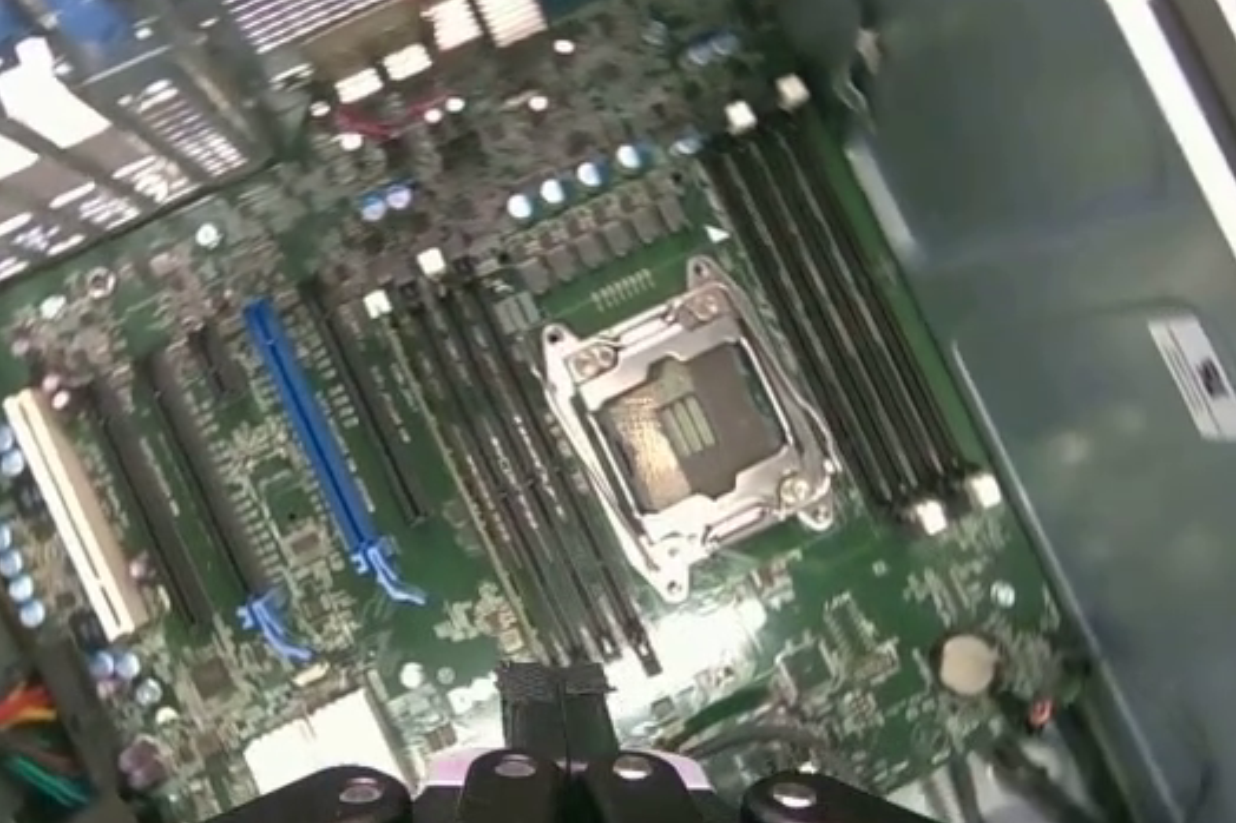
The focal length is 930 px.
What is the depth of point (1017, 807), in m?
0.332
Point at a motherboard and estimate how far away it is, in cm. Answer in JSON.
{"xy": [548, 366], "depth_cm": 31.8}
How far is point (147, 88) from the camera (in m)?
0.227
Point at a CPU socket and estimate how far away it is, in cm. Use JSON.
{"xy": [701, 442], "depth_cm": 31.9}
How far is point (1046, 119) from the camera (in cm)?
21.7
